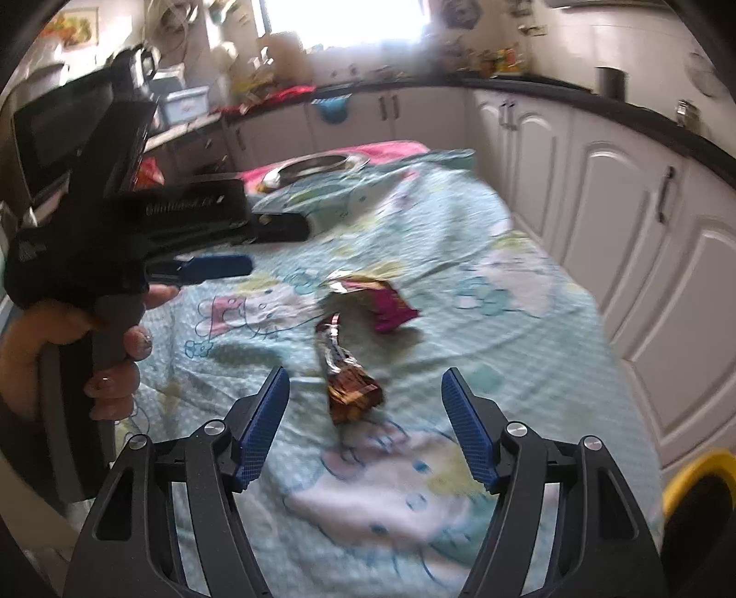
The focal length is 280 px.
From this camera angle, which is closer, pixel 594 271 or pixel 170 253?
pixel 170 253

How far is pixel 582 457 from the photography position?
5.6cm

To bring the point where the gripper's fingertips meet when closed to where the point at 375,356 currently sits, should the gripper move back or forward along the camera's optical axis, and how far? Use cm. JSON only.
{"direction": "forward", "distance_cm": 4.6}

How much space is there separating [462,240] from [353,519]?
23.6 centimetres

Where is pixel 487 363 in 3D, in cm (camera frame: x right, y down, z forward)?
(7.6, 3.8, 16.1)

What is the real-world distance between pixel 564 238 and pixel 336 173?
0.75m

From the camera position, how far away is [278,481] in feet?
0.40

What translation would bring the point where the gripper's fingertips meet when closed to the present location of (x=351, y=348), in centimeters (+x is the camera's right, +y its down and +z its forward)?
(-1.0, -0.7, 5.1)

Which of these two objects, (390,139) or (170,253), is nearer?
(170,253)

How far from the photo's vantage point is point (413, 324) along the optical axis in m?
0.19

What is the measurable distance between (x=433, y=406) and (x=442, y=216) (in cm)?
20.1

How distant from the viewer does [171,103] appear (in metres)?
0.73

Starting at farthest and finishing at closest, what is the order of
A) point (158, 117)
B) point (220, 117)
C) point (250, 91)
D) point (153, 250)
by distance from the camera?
1. point (250, 91)
2. point (220, 117)
3. point (158, 117)
4. point (153, 250)

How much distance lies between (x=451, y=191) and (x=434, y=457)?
0.30 m

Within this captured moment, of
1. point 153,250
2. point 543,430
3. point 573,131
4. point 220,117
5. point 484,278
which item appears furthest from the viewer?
point 220,117

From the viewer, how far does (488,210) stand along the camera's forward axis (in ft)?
0.92

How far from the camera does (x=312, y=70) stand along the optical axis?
1371 mm

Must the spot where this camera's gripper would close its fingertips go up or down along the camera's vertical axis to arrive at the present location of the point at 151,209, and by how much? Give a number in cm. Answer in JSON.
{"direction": "up", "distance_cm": 7.3}

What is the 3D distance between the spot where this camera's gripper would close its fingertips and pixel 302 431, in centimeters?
5.4

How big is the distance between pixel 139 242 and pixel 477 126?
1481 millimetres

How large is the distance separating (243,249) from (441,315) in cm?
23.1

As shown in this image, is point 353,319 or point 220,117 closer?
point 353,319

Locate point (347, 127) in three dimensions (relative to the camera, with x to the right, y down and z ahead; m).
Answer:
(-0.094, -0.876, 1.219)

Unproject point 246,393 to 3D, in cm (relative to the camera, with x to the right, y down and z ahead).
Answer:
(-7.7, 5.9, 16.4)

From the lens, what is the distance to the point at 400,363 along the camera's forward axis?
0.555 ft

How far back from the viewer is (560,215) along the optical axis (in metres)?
0.71

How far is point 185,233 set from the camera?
10.0 centimetres
